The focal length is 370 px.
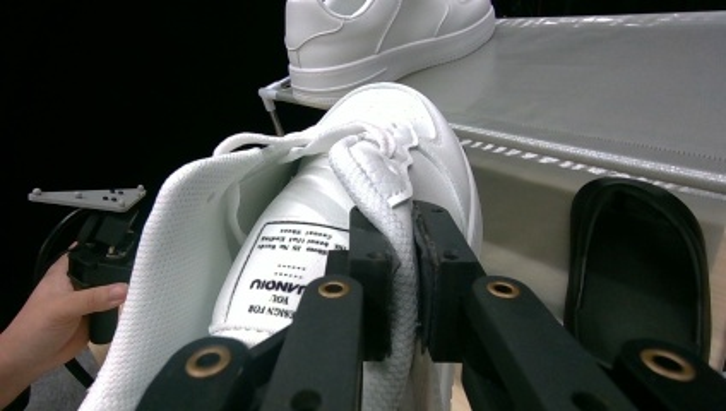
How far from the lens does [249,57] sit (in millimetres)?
1036

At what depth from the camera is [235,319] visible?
88 mm

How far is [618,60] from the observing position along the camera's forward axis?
0.314 meters

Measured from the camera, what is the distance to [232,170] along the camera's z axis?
0.355 feet

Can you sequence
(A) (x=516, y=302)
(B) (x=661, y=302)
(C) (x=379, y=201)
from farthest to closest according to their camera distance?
(B) (x=661, y=302) → (C) (x=379, y=201) → (A) (x=516, y=302)

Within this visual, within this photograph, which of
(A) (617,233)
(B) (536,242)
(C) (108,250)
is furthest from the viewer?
(B) (536,242)

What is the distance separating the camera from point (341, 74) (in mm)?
338

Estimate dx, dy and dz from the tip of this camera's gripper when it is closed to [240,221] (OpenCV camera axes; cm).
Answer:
(-4.9, -0.1, 1.0)

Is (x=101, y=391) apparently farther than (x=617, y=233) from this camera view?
No

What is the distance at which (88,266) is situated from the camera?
0.328 m

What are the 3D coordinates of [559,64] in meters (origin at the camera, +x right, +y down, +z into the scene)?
(0.178, -0.128, 0.335)

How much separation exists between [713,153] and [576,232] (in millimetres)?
202

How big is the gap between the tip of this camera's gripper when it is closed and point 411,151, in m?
0.039

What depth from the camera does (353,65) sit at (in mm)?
340

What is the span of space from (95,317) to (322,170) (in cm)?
33.7

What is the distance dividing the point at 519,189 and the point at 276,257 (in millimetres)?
463

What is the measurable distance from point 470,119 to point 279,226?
22.4 centimetres

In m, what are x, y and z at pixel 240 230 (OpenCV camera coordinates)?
(-0.039, 0.008, 0.120)

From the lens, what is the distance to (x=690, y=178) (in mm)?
194

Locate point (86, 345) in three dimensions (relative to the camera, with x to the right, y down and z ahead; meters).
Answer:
(-0.265, 0.134, 0.354)

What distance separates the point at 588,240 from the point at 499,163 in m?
0.231

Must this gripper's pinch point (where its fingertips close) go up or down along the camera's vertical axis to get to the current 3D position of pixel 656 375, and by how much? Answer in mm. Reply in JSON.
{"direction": "down", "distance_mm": 17}

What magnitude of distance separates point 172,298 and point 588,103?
295mm

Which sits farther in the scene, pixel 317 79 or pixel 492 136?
pixel 317 79

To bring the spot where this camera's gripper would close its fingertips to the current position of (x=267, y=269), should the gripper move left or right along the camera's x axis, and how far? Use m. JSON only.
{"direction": "left", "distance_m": 0.033}

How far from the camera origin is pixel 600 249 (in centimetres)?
36.5

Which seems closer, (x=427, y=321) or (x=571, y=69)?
(x=427, y=321)
